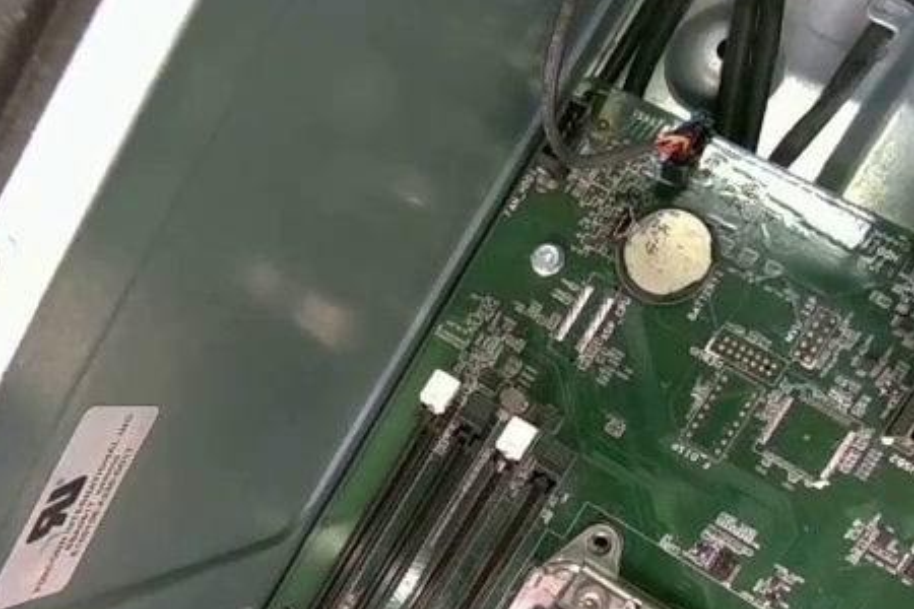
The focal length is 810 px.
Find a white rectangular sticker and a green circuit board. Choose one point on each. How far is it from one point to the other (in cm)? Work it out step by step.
White rectangular sticker: pixel (98, 455), depth ≈ 10.2 cm
Green circuit board: pixel (730, 423), depth ≈ 18.6 cm
Difference across the image ≈ 11.5 cm
Depth difference = 18.6 − 10.2 = 8.4 cm
Straight-line distance = √(difference across the image² + depth difference²) = √(11.5² + 8.4²) = 14.2 cm
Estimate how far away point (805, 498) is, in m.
0.182
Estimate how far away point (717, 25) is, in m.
0.200
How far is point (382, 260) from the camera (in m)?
0.154
